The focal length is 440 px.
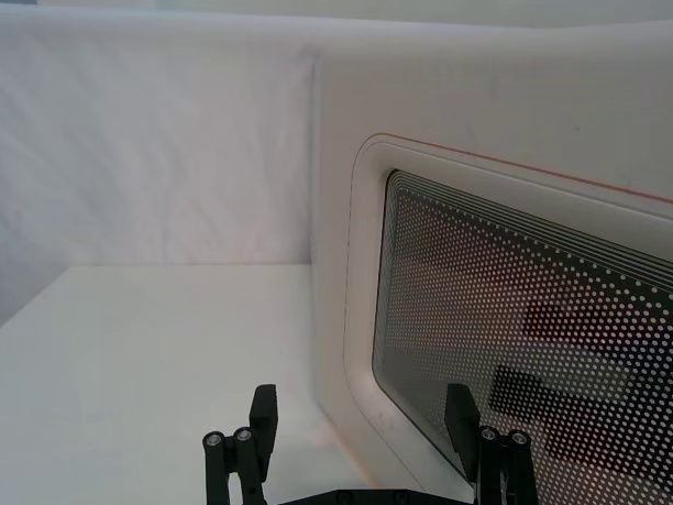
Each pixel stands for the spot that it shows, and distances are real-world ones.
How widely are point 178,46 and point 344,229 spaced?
344 mm

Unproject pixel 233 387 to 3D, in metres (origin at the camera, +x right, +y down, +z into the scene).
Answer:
(-0.083, 0.109, 0.351)

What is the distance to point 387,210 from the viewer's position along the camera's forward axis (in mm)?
223

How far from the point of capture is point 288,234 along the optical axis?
0.567 m

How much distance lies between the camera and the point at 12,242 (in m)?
0.518

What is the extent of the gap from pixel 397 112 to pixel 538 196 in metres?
0.076

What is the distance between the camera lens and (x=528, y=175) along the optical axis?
141 millimetres

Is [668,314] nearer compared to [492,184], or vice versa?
[668,314]

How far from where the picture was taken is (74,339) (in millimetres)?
396

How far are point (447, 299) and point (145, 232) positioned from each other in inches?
17.59

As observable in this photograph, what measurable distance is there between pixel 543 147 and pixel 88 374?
370mm

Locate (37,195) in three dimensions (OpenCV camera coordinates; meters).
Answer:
(-0.345, -0.066, 0.500)

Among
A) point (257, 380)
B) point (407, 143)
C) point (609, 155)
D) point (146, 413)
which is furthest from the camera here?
point (257, 380)

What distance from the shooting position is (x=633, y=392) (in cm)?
13.1

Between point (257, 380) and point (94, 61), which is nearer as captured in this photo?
point (257, 380)

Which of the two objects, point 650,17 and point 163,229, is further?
point 650,17

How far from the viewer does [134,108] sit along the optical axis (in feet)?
1.565

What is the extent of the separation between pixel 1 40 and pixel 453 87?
49.2cm

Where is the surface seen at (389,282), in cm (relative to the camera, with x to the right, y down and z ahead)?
(2.8, 1.6, 23.2)

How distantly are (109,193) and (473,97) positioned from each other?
18.77 inches

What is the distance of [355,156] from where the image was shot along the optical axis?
22.4 cm

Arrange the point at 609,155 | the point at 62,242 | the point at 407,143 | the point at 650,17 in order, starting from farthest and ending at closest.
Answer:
the point at 650,17 → the point at 62,242 → the point at 407,143 → the point at 609,155

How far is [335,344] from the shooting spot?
0.916ft
